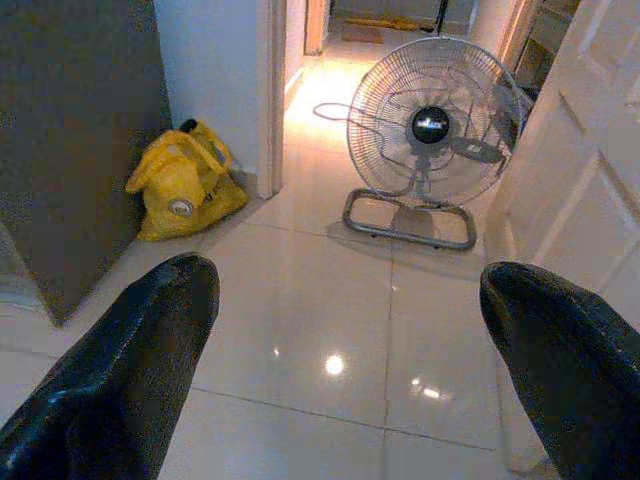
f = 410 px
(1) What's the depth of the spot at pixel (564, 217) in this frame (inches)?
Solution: 30.5 inches
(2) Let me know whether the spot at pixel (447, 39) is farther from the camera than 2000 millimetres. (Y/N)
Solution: N
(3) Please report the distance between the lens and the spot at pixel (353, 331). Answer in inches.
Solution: 37.0 inches
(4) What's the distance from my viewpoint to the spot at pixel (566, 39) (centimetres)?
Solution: 95.3 centimetres
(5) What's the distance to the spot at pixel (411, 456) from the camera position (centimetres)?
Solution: 76.3 centimetres
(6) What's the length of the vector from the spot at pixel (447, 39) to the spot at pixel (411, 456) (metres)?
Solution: 0.935 metres
